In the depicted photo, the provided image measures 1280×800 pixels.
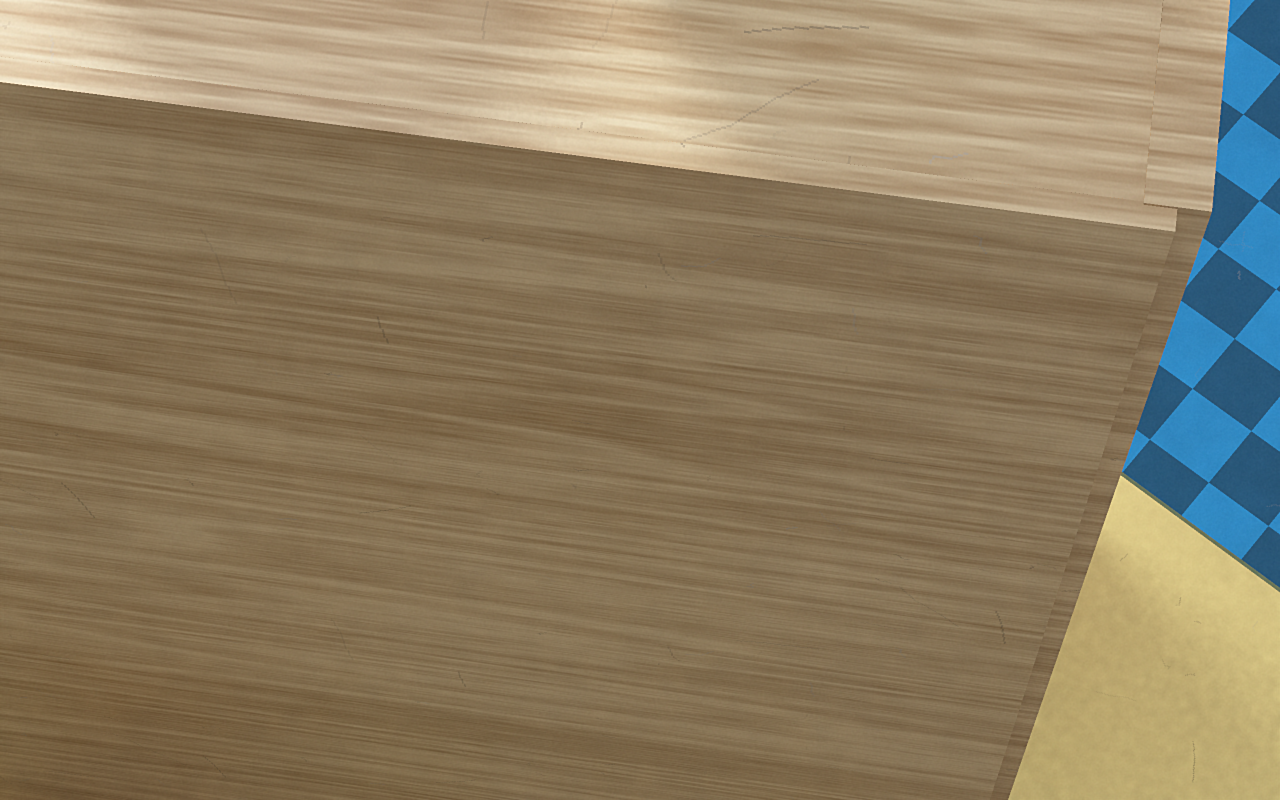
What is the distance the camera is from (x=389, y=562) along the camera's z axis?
1.901ft

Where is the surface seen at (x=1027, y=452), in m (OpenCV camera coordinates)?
(0.063, 0.008, 0.484)

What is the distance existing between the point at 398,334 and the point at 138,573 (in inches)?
5.98

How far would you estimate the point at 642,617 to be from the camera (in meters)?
0.586

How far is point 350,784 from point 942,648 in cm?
20.8

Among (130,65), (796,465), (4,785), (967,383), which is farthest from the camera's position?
(4,785)

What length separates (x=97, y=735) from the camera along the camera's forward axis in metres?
0.727

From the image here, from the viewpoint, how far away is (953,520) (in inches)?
20.28

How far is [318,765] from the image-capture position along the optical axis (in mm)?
721

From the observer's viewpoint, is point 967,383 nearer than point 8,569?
Yes

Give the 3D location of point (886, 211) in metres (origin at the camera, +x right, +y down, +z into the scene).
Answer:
(0.034, -0.026, 0.415)

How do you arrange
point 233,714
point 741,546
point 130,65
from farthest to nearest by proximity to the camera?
point 233,714 > point 741,546 > point 130,65

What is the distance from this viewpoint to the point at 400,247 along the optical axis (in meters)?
0.449

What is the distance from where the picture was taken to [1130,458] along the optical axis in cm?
162.1

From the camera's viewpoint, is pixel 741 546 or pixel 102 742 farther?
pixel 102 742

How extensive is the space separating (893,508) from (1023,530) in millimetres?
23

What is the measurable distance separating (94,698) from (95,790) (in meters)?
0.086

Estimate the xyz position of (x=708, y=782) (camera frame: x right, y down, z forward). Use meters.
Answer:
(0.016, 0.087, 0.684)

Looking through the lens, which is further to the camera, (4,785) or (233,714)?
(4,785)

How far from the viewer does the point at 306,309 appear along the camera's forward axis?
1.559ft

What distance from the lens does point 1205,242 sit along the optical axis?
167.2 centimetres

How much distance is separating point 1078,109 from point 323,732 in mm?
332

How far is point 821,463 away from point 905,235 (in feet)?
0.288
